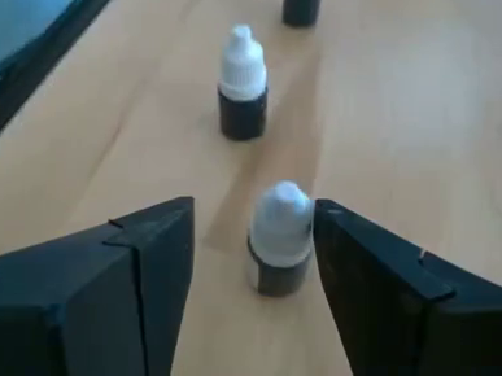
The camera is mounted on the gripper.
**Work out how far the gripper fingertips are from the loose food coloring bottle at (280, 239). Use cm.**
0.8 centimeters.

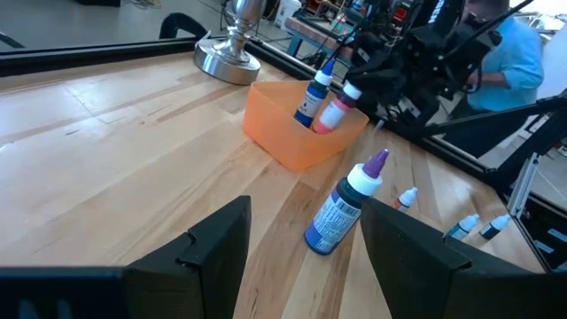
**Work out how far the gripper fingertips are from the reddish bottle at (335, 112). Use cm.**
36.6 centimeters.

